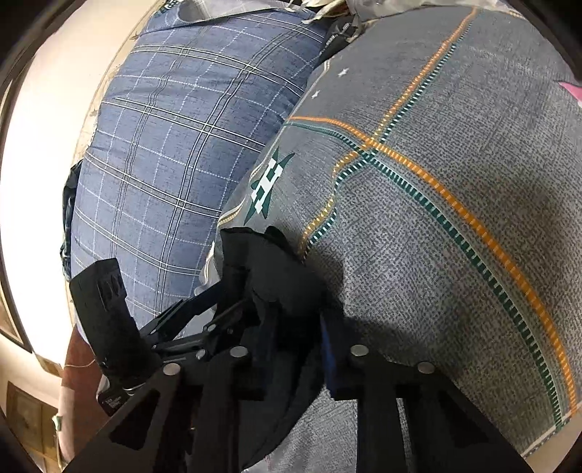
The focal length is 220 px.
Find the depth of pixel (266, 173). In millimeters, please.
264 mm.
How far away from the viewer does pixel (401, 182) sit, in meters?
0.105 m.
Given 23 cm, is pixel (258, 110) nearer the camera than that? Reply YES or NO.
NO.
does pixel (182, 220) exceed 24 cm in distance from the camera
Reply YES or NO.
YES.
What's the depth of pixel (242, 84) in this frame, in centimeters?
32.1 cm.
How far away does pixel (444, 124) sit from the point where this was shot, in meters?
0.089 m.
